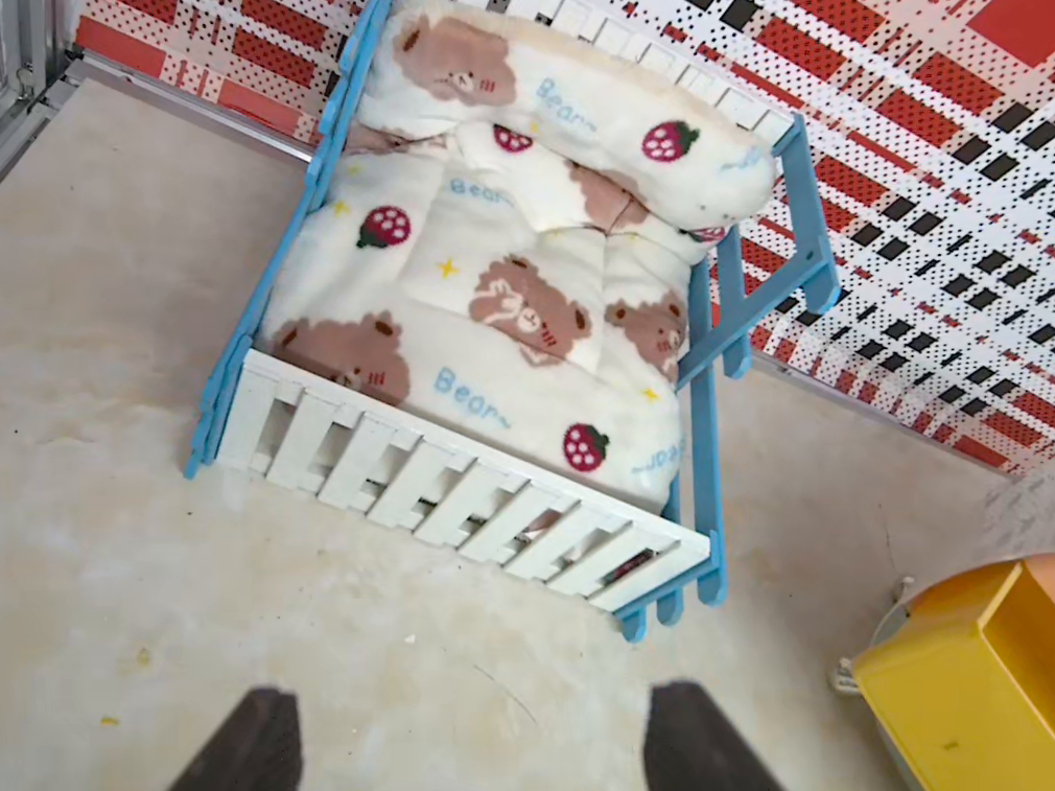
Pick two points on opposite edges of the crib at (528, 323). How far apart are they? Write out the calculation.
Real size ≈ 33.7 cm
Endpoints: (445, 548), (639, 27)
Size in the image = √((639 - 445)² + (548 - 27)²) = 556 px
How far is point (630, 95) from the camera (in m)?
0.45
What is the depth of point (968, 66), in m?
0.51
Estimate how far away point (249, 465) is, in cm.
41.3
